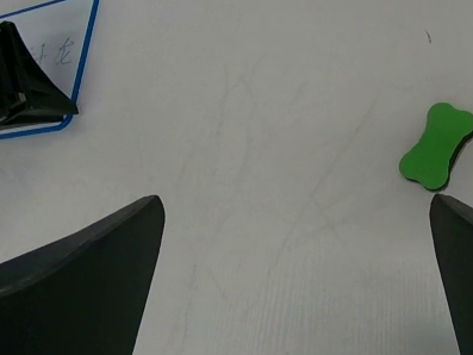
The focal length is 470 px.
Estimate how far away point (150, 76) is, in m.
0.548
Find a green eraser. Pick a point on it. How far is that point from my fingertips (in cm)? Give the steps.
Where the fingertips would meet: at (294, 207), depth ≈ 14.9 cm
Green eraser: at (437, 147), depth ≈ 38.1 cm
Forward = object depth − fingertip depth = 38.1 − 14.9 = 23.2 cm
Right of the fingertips ≈ 11.5 cm
Down from the fingertips ≈ -2.2 cm
Straight-line distance = √(forward² + right² + down²) = √(23.2² + 11.5² + (-2.2)²) = 26.0 cm
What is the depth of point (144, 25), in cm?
58.4
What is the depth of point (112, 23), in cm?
61.0
